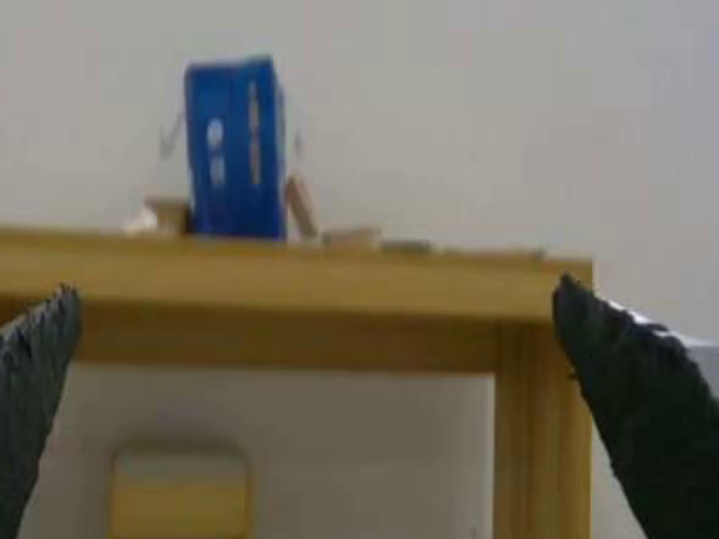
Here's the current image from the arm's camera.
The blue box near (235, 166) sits 1.32 meters from the camera.
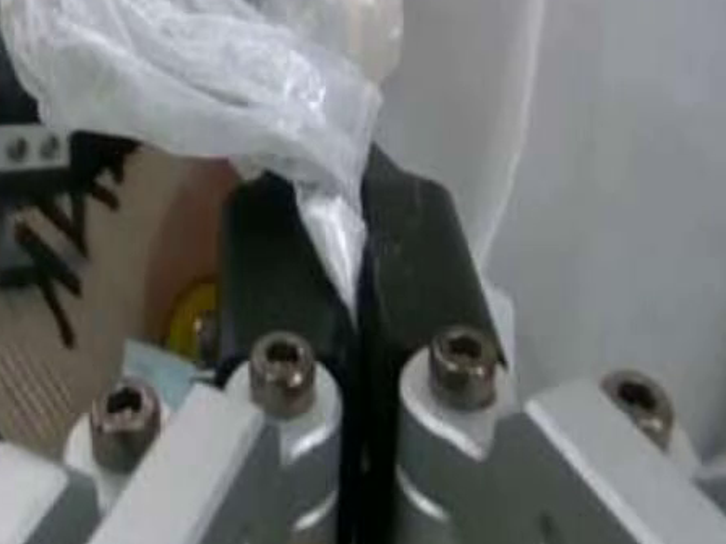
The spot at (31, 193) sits 0.22 meters from the camera.
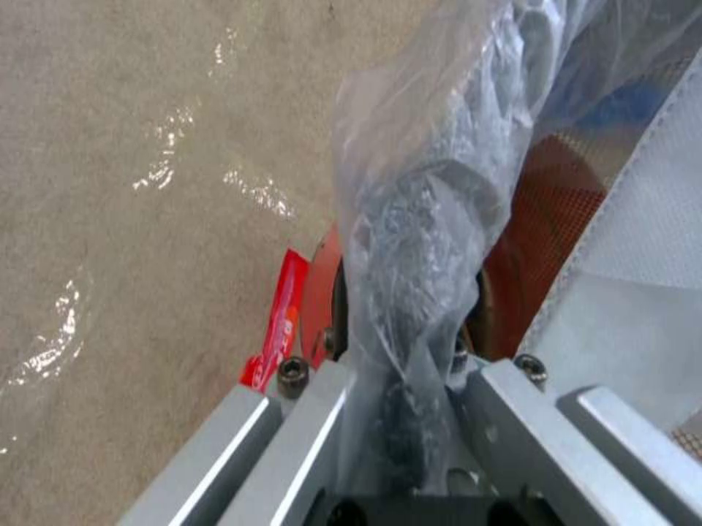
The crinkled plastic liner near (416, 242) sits 0.09 meters from the camera.
